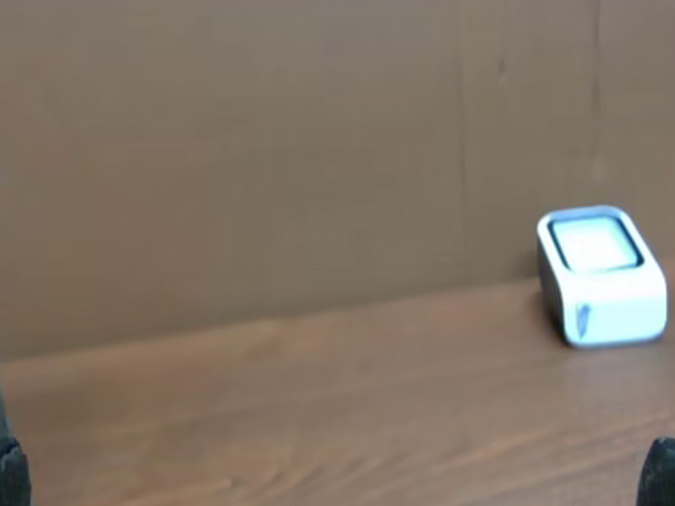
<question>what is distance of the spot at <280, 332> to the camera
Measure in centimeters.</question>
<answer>64.5</answer>
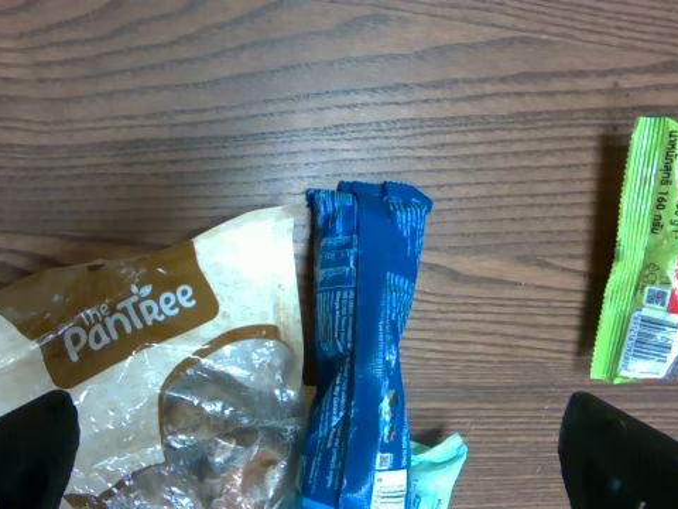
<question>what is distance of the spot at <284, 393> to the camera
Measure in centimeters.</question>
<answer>21.0</answer>
